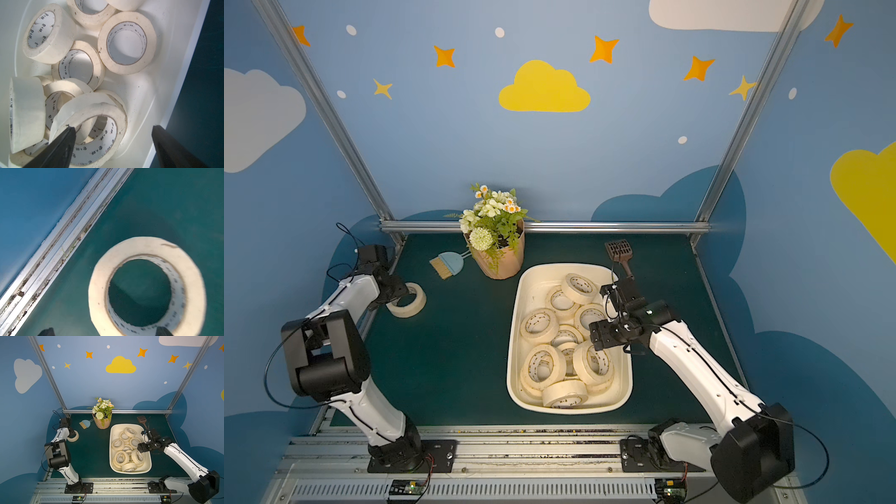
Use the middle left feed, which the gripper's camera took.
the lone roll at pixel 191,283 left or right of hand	Right.
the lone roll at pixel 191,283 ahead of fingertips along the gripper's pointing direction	4.8 centimeters.
